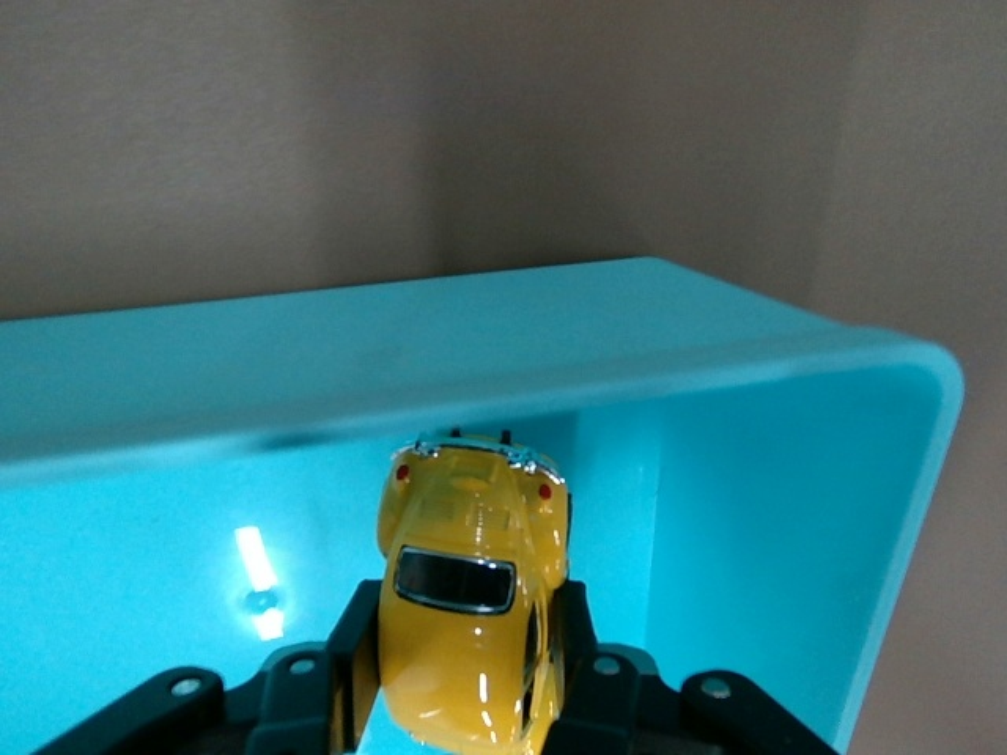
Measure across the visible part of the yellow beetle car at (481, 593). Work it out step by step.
Actual size ≈ 4.0 cm
Endpoints: (381, 593), (553, 593)
Size in the image = 553 − 381 = 172 px
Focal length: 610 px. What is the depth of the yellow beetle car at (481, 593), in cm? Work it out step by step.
Depth = focal length × actual size ÷ size in the image = 610 × 4.0 ÷ 172 = 14.2 cm
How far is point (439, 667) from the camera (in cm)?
13.3
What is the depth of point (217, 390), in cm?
10.6
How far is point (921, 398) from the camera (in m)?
0.116
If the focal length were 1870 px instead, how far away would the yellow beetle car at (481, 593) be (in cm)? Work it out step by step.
Depth = focal length × actual size ÷ size in the image = 1870 × 4.0 ÷ 172 = 43.5 cm
